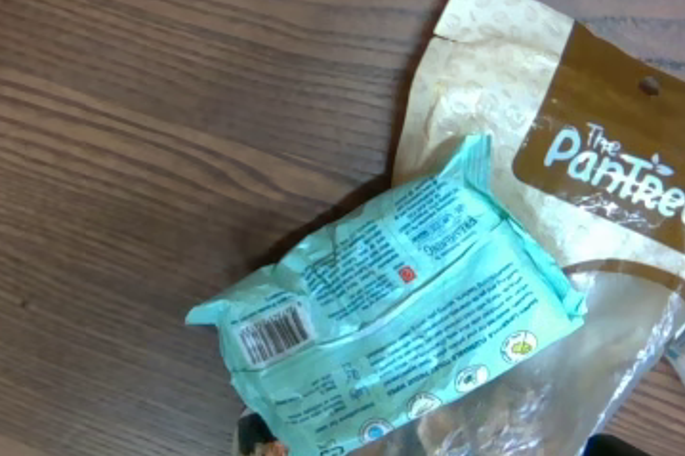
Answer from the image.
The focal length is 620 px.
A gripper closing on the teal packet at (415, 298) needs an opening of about 7 cm.
